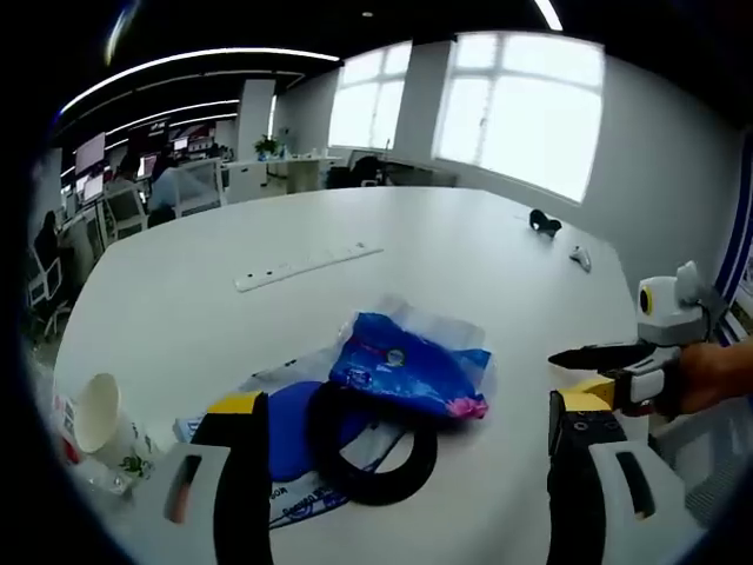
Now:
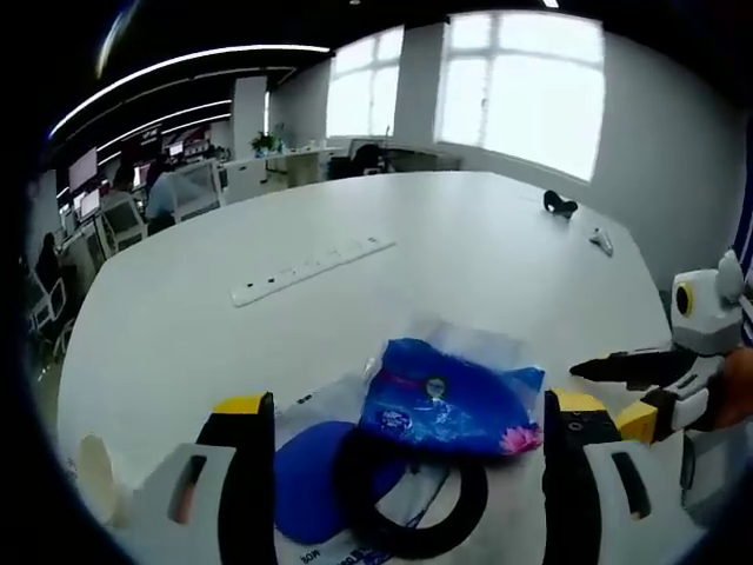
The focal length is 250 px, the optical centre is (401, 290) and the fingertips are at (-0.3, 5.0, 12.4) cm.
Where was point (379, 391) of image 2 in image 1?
[350, 353]
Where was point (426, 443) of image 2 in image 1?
[384, 396]
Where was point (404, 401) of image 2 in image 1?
[368, 364]
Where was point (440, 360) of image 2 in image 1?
[401, 335]
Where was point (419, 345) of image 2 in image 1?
[383, 319]
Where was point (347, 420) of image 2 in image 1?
[322, 381]
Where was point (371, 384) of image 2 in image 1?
[343, 347]
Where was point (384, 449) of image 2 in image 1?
[348, 402]
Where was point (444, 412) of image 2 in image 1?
[401, 376]
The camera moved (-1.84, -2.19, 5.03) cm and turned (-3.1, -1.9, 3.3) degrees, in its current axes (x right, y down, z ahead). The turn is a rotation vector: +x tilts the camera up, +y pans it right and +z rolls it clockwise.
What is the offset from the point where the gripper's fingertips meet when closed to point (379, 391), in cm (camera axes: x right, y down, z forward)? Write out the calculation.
Match in image 1: (350, 353)
Lens distortion: small
With the camera's turn undone = (350, 353) rotated by (3.1, 1.9, -3.3) degrees = (362, 341)
Parallax in y = 341 − 391 = -50 px
Pixels from centre = 341 − 290 = 51 px
Depth = (focal length × move down − pixels from centre × move ahead) ÷ parallax = (250 × (-2.19) − 51 × 5.03) ÷ (-50) = (-547.5 − 256.53) ÷ (-50) = -804.03 ÷ (-50) = 16.1 cm
Right of the camera ≈ -1.5 cm
Down from the camera ≈ 6.9 cm
From the fingertips = (right, down, depth) − fingertips = (-1.5, 6.9, 16.1) − (-0.3, 5.0, 12.4) = (-1.2, 1.9, 3.7) cm
Between the fingers? no
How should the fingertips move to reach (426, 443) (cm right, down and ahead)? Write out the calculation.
Match in image 1: (384, 396)
Lens distortion: too large to triangulate
Depth by eye ≈ 13.0 cm
Right of the camera ≈ 1.5 cm
Down from the camera ≈ 9.2 cm
From the fingertips = (right, down, depth) − fingertips = (1.5, 9.2, 13.0) − (-0.3, 5.0, 12.4) = (1.8, 4.2, 0.6) cm
Between the fingers? no
